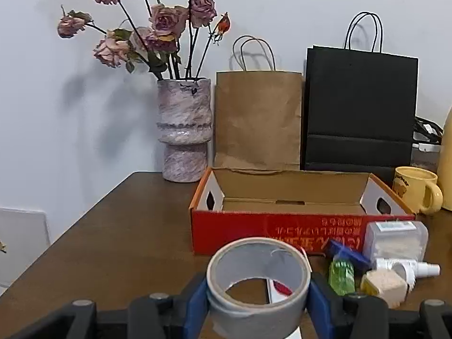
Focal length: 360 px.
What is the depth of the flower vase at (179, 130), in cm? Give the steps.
Physical size ~ 12.2 cm
Edges: (158, 131), (212, 129)
Apparent size = sqrt((212 - 158)**2 + (131 - 129)**2) = 54 px
Distance from the camera = focal length * physical size / apparent size = 360 * 12.2 / 54 = 81.3 cm
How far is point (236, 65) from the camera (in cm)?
83.5
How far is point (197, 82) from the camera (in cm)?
74.2
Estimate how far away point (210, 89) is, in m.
0.788
